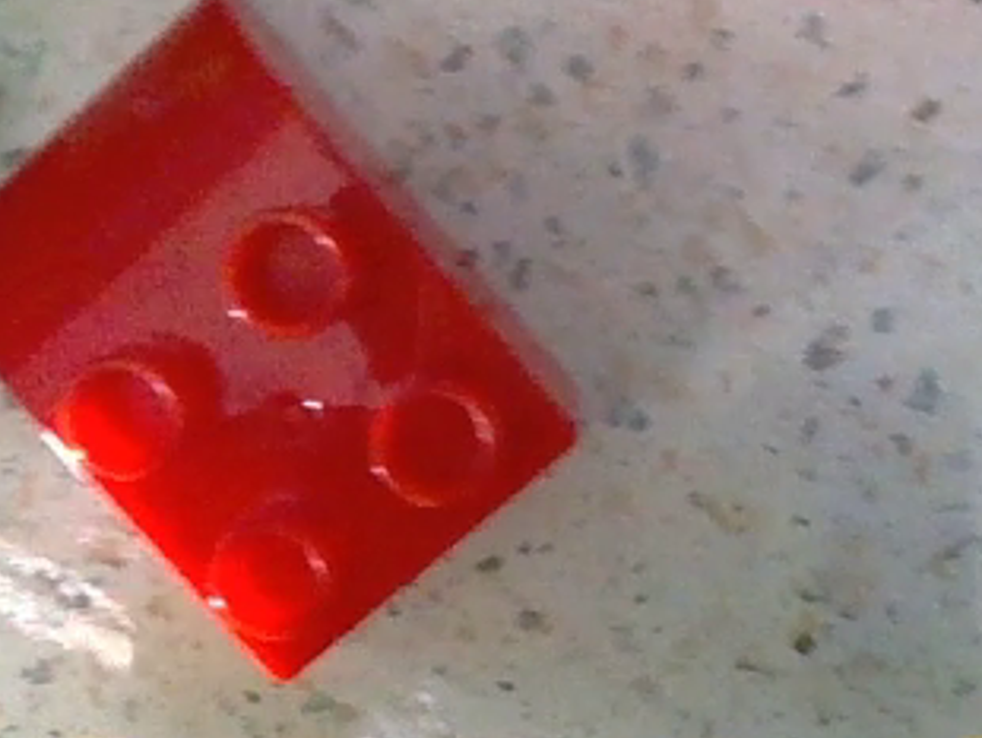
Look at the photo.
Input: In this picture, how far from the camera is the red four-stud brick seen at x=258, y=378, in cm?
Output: 9.1 cm
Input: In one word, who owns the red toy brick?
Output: Unknown
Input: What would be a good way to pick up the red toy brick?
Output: Grip it by opposite sides
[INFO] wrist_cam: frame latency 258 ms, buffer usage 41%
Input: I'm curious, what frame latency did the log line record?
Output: The log recorded a frame latency of 258 ms.
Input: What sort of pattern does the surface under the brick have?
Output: Scattered dark and tan speckles
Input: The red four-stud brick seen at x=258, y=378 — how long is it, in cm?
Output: 4.5 cm
